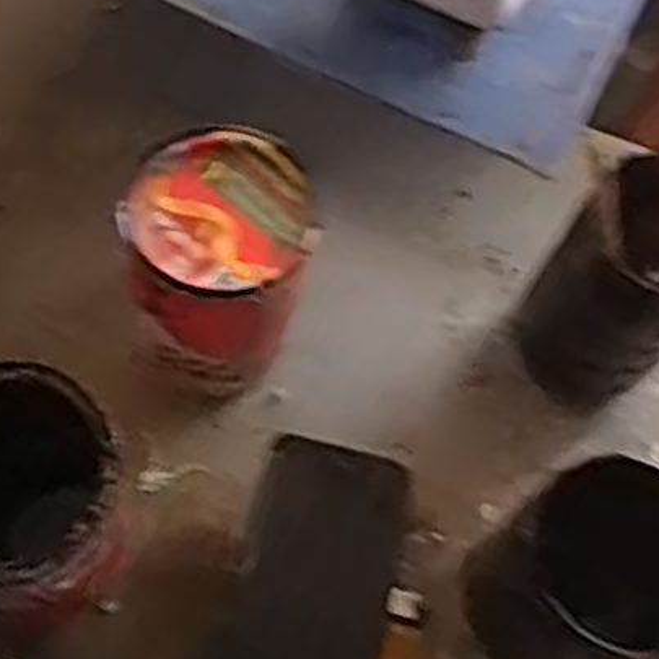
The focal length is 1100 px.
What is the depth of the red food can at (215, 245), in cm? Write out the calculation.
Endpoints: (215, 126), (215, 397)
Actual size ≈ 15.1 cm
Apparent size = 397 - 126 = 271 px
Depth = focal length × actual size / apparent size = 1100 × 15.1 / 271 = 61.3 cm
